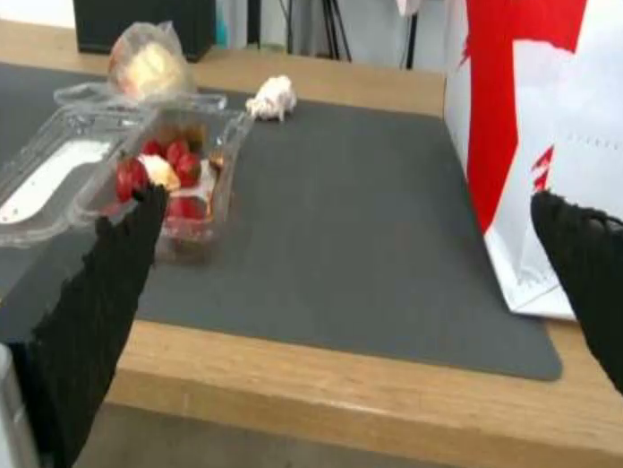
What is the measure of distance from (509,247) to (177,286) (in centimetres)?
22.4

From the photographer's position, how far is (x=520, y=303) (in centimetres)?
29.4

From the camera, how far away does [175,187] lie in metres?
0.360

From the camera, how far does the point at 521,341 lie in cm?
28.4

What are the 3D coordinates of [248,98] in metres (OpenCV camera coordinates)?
(-0.087, -0.141, 0.595)

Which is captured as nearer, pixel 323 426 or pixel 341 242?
pixel 323 426

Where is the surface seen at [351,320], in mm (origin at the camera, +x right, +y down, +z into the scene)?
(26, 42, 285)

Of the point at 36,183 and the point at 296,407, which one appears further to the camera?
the point at 36,183

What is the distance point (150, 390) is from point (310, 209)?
0.182 metres

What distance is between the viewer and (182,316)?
274 millimetres

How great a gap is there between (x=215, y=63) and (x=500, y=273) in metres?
0.576

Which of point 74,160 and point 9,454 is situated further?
point 74,160

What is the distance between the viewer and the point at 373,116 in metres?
0.591

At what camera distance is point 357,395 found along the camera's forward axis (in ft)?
0.796

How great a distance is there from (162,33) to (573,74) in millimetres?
462

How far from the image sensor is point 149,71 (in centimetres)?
51.8

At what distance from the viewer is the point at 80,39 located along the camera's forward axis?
2.317 ft
